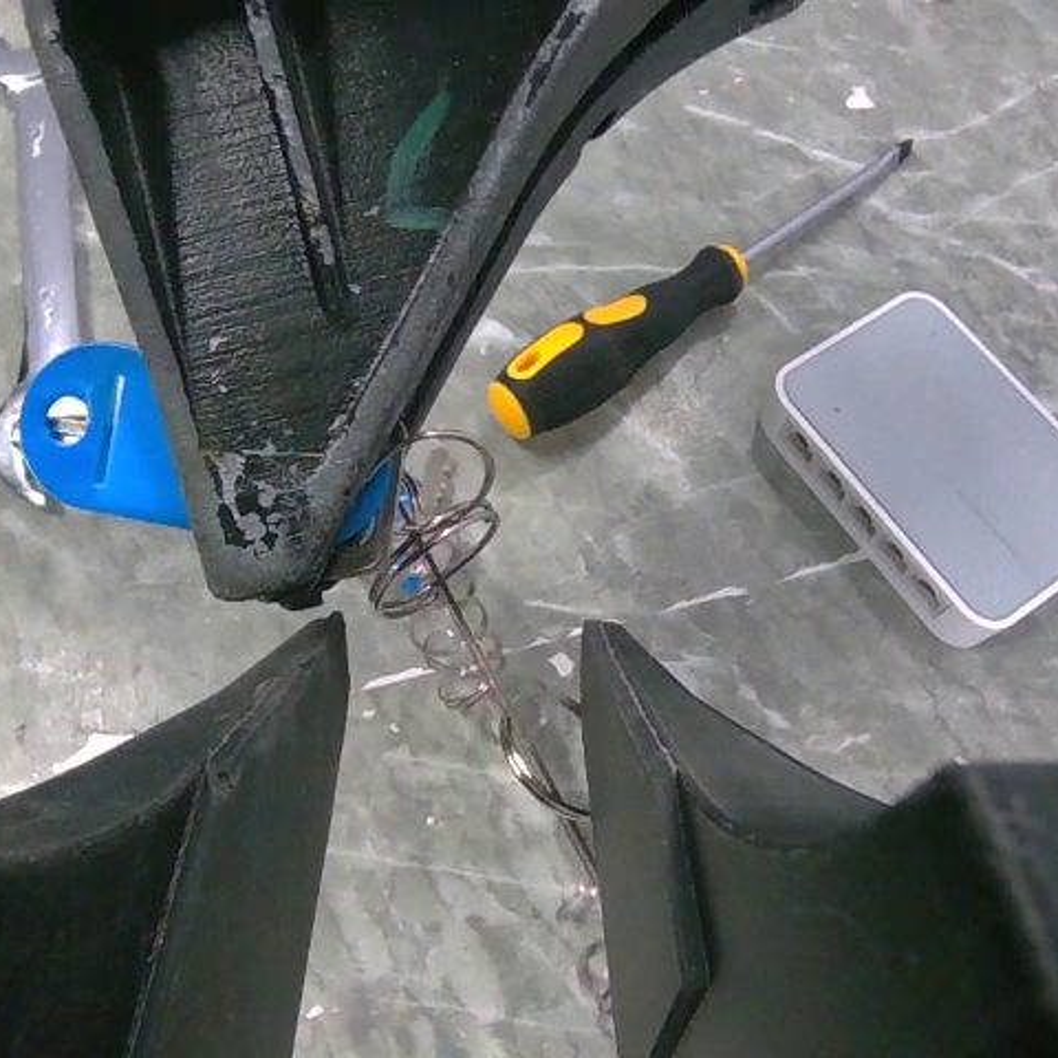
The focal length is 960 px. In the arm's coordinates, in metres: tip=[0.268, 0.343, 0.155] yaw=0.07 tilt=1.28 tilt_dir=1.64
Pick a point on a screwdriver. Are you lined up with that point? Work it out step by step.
Screwdriver: pixel (571, 369)
Spot straight below the gripper: (487, 784)
Gap right in the image ≈ 0.027 m
Gap up in the image ≈ 0.122 m
Image right, in the arm's axes = (cos(yaw), sin(yaw)) = (cos(0.07), sin(0.07)) = (0.998, 0.070)
Image up, in the arm's axes = (-sin(yaw), cos(yaw)) = (-0.070, 0.998)
Move = gap right · image right + gap up · image up = 0.027 · (0.998, 0.070) + 0.122 · (-0.070, 0.998) = (0.018, 0.124) m
Goal = tip + move = (0.268, 0.343) + (0.018, 0.124) = (0.286, 0.467) m
Length of the move = √(0.018² + 0.124²) = 0.125 m
Lined up (within 0.02 m)? 0.125 ≥ 0.02, so no
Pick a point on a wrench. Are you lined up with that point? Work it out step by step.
Wrench: pixel (7, 67)
Spot straight below the gripper: (487, 784)
Gap right in the image ≈ -0.195 m
Gap up in the image ≈ 0.279 m
Image right, in the arm's axes = (cos(yaw), sin(yaw)) = (cos(0.07), sin(0.07)) = (0.998, 0.070)
Image up, in the arm's axes = (-sin(yaw), cos(yaw)) = (-0.070, 0.998)
Move = gap right · image right + gap up · image up = -0.195 · (0.998, 0.070) + 0.279 · (-0.070, 0.998) = (-0.214, 0.265) m
Goal = tip + move = (0.268, 0.343) + (-0.214, 0.265) = (0.054, 0.608) m
Length of the move = √((-0.214)² + 0.265²) = 0.341 m
Lined up (within 0.02 m)? 0.341 ≥ 0.02, so no
